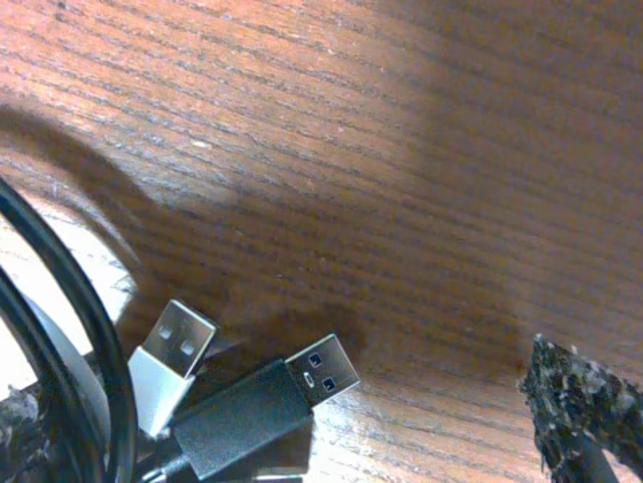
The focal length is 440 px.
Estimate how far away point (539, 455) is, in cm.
10.2
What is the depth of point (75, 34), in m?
0.086
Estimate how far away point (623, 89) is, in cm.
8.9
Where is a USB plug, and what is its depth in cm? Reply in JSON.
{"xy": [166, 357], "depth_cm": 9.3}
